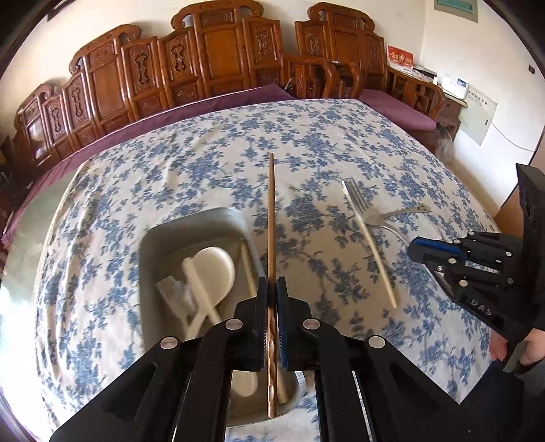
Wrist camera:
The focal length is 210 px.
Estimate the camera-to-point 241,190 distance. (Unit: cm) 31.8cm
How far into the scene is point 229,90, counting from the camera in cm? 98.3cm
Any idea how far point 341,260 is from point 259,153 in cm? 25.6cm
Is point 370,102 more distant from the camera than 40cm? Yes
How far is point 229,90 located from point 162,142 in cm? 79.7cm
